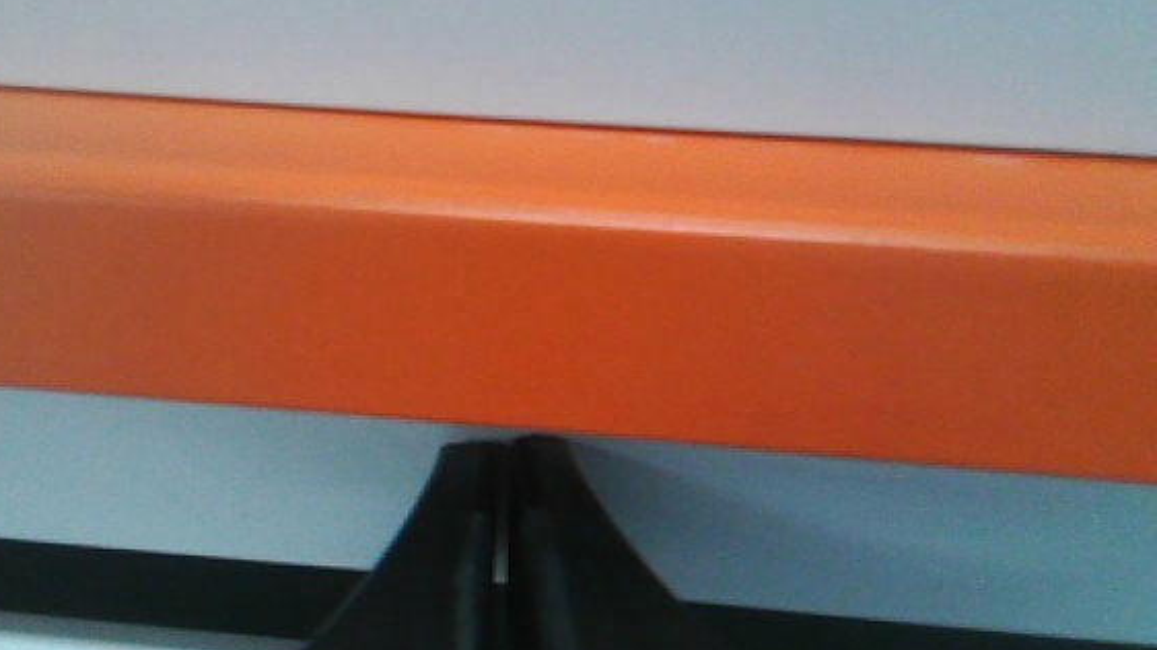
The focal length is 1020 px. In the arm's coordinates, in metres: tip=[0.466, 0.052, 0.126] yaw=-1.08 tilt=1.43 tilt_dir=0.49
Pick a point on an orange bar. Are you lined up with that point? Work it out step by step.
Orange bar: at (499, 286)
Where the gripper would land if lowered vertically: (500, 516)
Offset right in the picture ≈ -0.002 m
Offset up in the picture ≈ -0.014 m (measured in the arm's xy plane; from this camera angle, the point appears above the landing spot)
Picture right, in the arm's axes = (cos(yaw), sin(yaw)) = (cos(-1.08), sin(-1.08)) = (0.471, -0.882)
Picture up, in the arm's axes = (-sin(yaw), cos(yaw)) = (0.882, 0.471)
Move = offset right · picture right + offset up · picture up = -0.002 · (0.471, -0.882) + (-0.014) · (0.882, 0.471) = (-0.013, -0.005) m
Goal = tip + move = (0.466, 0.052) + (-0.013, -0.005) = (0.453, 0.047) m
Distance to move = √((-0.013)² + (-0.005)²) = 0.014 m
Lined up (within 0.02 m)? 0.014 < 0.02, so yes
